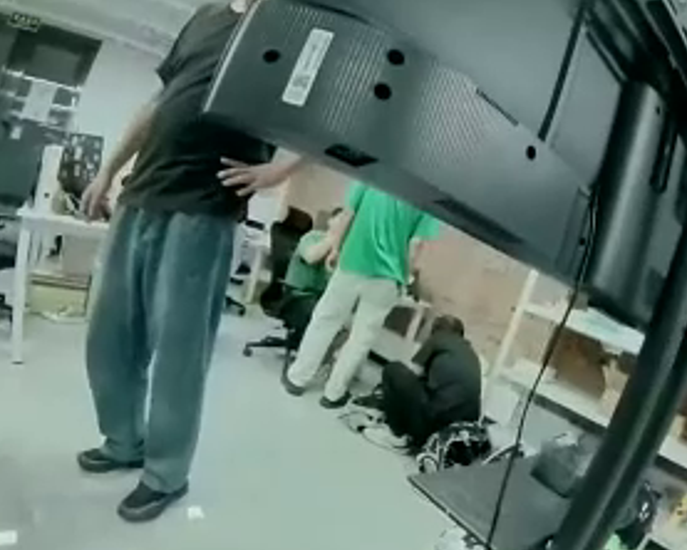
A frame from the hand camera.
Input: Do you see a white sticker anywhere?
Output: yes
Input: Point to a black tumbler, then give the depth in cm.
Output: I can't see the black tumbler here.
